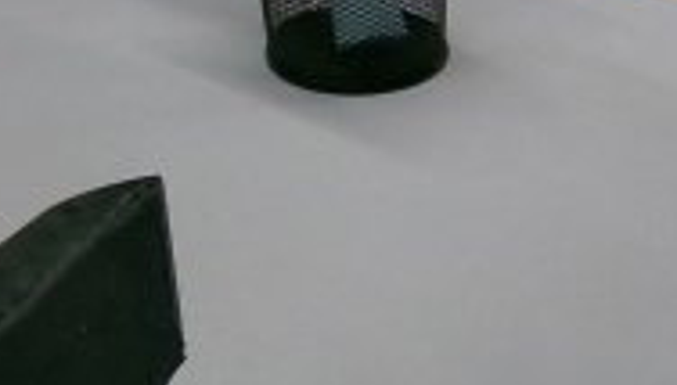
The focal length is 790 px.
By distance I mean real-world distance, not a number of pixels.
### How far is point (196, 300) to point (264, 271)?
Approximately 2.1 centimeters

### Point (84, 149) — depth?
Approximately 30.7 centimeters

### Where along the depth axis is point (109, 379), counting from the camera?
Approximately 8.2 centimeters

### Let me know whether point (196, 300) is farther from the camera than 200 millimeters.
Yep

